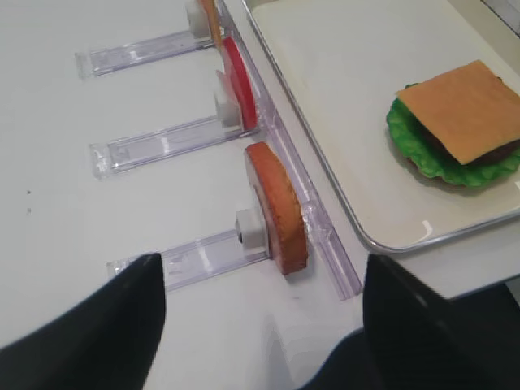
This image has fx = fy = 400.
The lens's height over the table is 31.0 cm.
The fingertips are 19.3 cm off the table.
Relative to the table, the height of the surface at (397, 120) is 2.3 cm.
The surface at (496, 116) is 5.3 cm above the table.
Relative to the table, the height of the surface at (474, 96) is 5.2 cm.
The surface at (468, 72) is 5.0 cm above the table.
